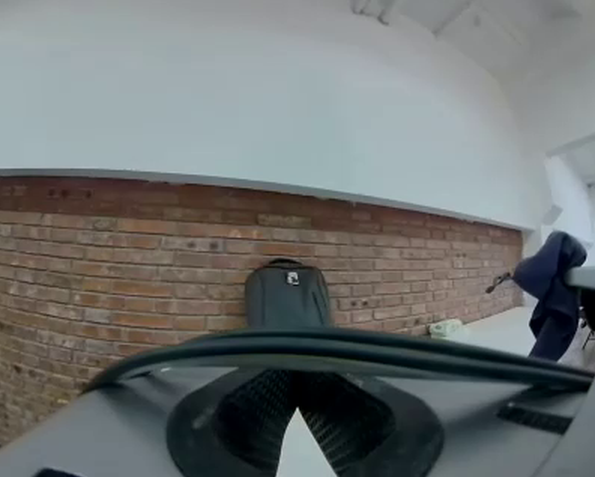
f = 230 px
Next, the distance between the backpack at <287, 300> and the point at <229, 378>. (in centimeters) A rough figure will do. approx 66 cm
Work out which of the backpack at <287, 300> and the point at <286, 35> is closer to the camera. Looks like the backpack at <287, 300>.
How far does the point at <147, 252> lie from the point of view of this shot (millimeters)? Approximately 741 mm.
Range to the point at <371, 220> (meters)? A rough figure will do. 1.06 m, roughly.
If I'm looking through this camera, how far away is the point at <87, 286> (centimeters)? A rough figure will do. Depth: 65 cm.
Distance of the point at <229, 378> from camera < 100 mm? yes
